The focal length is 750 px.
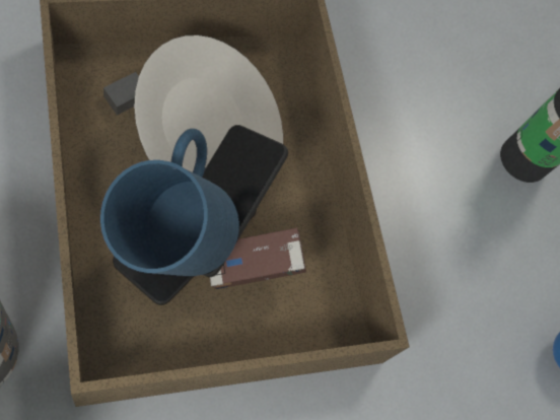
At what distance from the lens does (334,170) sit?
0.813m

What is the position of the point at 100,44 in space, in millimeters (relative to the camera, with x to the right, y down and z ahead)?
(-199, -184, 823)

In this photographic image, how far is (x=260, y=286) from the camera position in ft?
2.465

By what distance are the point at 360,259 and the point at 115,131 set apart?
0.290 meters

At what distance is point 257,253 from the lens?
702 millimetres

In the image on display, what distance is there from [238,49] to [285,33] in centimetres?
6.1

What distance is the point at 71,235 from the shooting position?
732mm

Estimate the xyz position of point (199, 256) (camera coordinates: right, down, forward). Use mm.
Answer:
(-65, 37, 601)

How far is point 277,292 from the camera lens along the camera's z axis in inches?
29.63

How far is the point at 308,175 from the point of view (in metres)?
0.812

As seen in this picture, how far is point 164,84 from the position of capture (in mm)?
745

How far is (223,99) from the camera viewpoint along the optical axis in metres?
0.795

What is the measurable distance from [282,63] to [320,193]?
0.165m

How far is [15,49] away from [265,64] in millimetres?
276

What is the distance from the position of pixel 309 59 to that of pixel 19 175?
346mm

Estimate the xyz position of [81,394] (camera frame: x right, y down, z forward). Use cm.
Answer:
(-16.5, 15.4, 61.5)

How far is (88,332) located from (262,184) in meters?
0.216

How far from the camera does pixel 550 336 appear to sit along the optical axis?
79.9 centimetres
